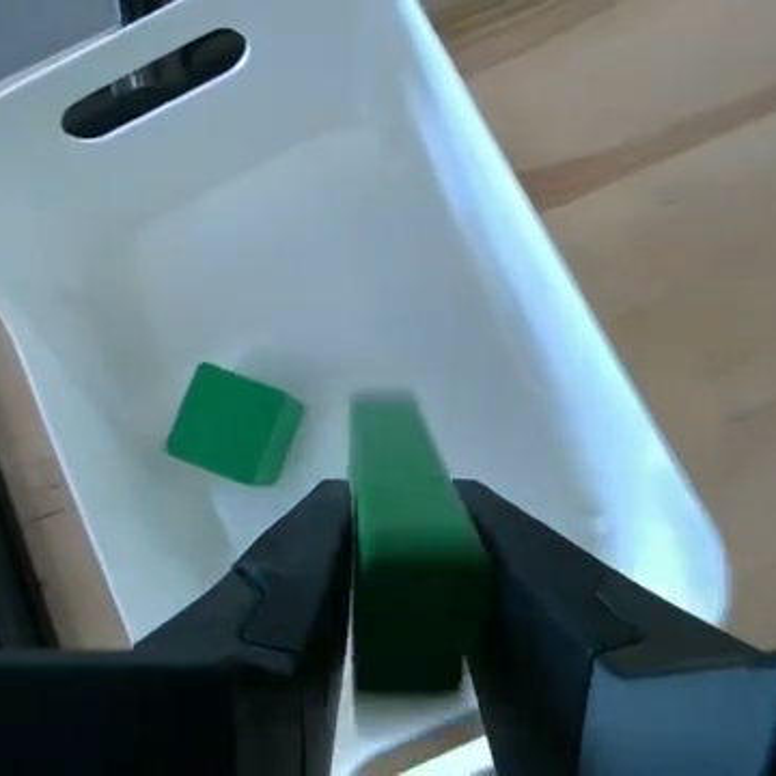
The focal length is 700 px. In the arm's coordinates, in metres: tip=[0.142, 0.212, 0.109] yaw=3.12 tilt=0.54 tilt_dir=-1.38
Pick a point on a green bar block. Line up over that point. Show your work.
Green bar block: pixel (406, 507)
Going straight down, the gripper lands at: (408, 516)
Gap right in the picture ≈ 0.001 m
Gap up in the picture ≈ 0.001 m
Picture right, in the arm's axes = (cos(yaw), sin(yaw)) = (cos(3.12), sin(3.12)) = (-1.000, 0.022)
Picture up, in the arm's axes = (-sin(yaw), cos(yaw)) = (-0.022, -1.000)
Move = gap right · picture right + gap up · picture up = 0.001 · (-1.000, 0.022) + 0.001 · (-0.022, -1.000) = (-0.001, -0.001) m
Goal = tip + move = (0.142, 0.212) + (-0.001, -0.001) = (0.141, 0.211) m
Length of the move = √((-0.001)² + (-0.001)²) = 0.001 m
Lined up already (within 0.02 m)? 0.001 < 0.02, so yes
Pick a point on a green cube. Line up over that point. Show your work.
Green cube: pixel (236, 421)
Going straight down, the gripper lands at: (408, 516)
Gap right in the picture ≈ -0.057 m
Gap up in the picture ≈ 0.029 m
Picture right, in the arm's axes = (cos(yaw), sin(yaw)) = (cos(3.12), sin(3.12)) = (-1.000, 0.022)
Picture up, in the arm's axes = (-sin(yaw), cos(yaw)) = (-0.022, -1.000)
Move = gap right · picture right + gap up · picture up = -0.057 · (-1.000, 0.022) + 0.029 · (-0.022, -1.000) = (0.056, -0.030) m
Goal = tip + move = (0.142, 0.212) + (0.056, -0.030) = (0.198, 0.182) m
Length of the move = √(0.056² + (-0.030)²) = 0.064 m
Lined up already (within 0.02 m)? 0.064 ≥ 0.02, so no
